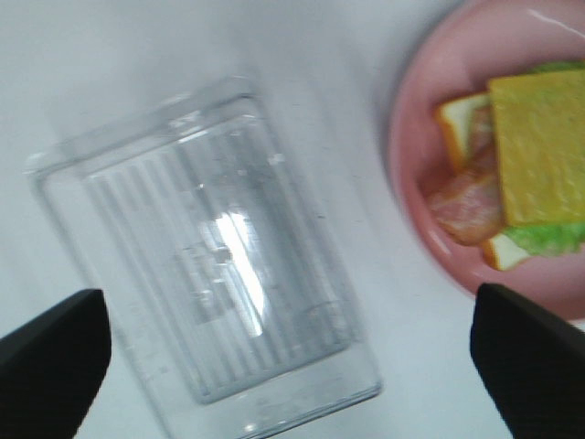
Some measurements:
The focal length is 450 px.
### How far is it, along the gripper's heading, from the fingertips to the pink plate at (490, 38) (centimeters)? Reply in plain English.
The pink plate at (490, 38) lies ahead of the gripper tips, along the gripper axis, by 20.2 cm.

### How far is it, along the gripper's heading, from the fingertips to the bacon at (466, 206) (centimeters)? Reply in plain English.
The bacon at (466, 206) lies ahead of the gripper tips, along the gripper axis, by 15.1 cm.

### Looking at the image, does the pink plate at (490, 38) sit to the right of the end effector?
yes

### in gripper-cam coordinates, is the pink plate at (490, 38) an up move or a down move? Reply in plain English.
To point right at the pink plate at (490, 38), the image-frame shift for the gripper is up.

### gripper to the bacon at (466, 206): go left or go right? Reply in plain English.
To reach the bacon at (466, 206), the hand has to go right.

